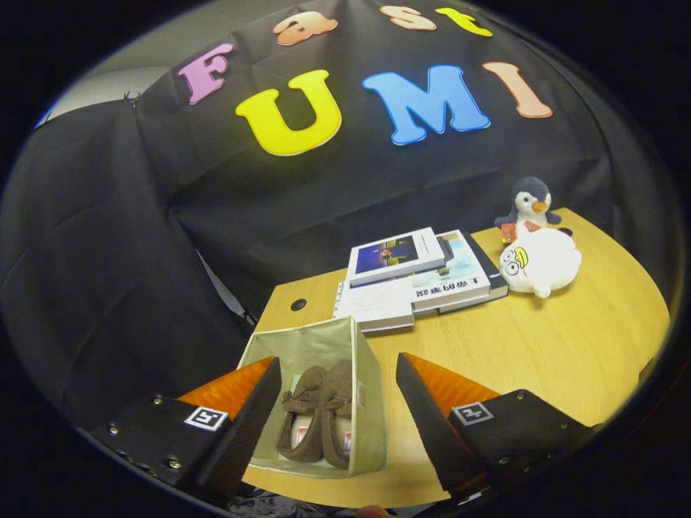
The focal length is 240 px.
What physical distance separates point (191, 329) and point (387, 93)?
45.71 inches

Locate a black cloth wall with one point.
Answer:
[109,237]

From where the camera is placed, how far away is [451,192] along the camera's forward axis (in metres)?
0.715

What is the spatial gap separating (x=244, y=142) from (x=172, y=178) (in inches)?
14.36

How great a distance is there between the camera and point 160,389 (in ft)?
1.583

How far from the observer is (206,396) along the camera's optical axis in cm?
8.1

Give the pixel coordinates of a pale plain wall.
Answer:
(109,79)

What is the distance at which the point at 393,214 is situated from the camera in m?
0.775

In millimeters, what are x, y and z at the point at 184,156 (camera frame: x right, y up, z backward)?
(-610, 462, -668)

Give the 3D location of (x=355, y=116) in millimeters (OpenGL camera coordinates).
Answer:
(34, 511, -609)

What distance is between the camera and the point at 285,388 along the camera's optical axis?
1.297ft

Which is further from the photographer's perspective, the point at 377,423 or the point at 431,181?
the point at 431,181

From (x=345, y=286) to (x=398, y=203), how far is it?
1.278 feet

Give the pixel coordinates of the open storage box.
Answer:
[368, 403]

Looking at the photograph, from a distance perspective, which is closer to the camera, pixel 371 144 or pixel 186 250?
pixel 371 144

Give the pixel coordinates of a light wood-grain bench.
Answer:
(555, 345)

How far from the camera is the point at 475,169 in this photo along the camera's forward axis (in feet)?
2.150

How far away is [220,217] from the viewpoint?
80.5 cm

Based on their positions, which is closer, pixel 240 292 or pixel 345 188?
pixel 345 188

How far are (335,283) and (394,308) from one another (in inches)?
12.36

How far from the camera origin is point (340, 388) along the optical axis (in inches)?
13.59
